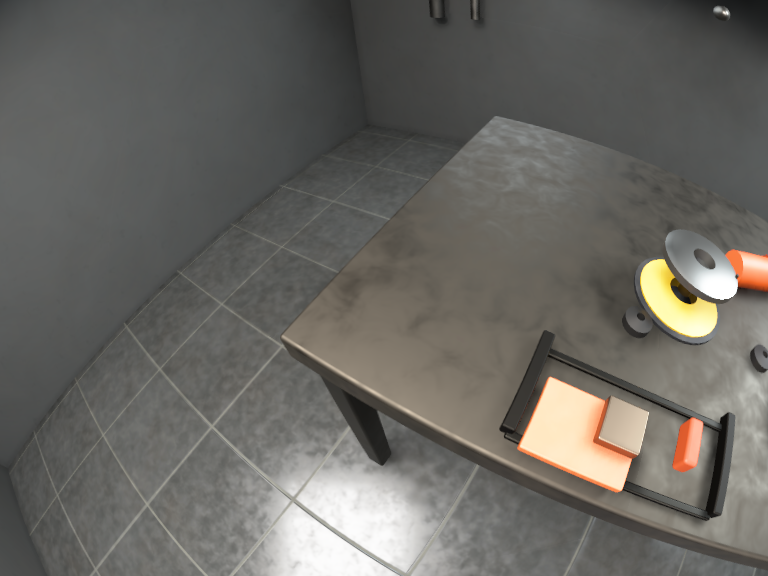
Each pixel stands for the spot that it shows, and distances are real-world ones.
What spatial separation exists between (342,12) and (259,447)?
270.8 cm

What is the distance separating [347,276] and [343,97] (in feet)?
7.75

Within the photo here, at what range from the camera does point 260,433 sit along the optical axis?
117.3 cm

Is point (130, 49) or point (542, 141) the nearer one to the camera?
point (542, 141)

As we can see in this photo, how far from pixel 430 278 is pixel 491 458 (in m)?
0.28

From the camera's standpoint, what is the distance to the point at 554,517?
2.855 feet

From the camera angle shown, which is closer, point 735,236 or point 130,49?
point 735,236

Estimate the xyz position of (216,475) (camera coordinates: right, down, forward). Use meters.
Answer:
(-0.614, 0.687, 1.065)

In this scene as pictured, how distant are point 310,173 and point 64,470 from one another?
235.3cm

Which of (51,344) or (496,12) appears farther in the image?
(496,12)

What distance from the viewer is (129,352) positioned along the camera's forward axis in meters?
1.46

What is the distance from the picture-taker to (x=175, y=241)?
174.9cm

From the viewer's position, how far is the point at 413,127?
2580 mm

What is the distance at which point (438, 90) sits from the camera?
2222mm

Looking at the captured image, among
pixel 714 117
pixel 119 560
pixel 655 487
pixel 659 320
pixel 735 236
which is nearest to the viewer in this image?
pixel 655 487

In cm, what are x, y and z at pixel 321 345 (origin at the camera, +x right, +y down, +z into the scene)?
(-8.7, 8.0, 48.4)

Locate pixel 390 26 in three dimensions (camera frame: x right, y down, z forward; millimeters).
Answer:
(46, -1846, 2014)

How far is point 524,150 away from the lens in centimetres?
79.2

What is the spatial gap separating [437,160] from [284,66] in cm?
119.8

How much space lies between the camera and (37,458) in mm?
1046

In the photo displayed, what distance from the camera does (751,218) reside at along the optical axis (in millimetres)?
572

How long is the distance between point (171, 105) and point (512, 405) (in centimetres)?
191.1

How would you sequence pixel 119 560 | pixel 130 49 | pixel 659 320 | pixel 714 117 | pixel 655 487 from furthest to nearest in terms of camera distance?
pixel 714 117 → pixel 130 49 → pixel 119 560 → pixel 659 320 → pixel 655 487
